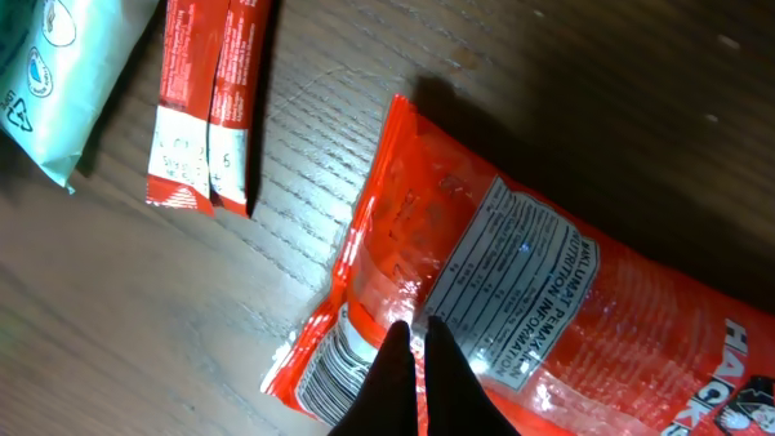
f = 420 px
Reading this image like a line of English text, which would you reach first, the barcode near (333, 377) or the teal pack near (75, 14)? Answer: the teal pack
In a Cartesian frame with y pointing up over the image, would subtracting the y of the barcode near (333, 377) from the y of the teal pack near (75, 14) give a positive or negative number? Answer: positive
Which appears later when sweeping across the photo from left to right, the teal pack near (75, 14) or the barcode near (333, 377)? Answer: the barcode
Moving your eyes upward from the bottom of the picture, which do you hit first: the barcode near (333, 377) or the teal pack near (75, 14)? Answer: the barcode
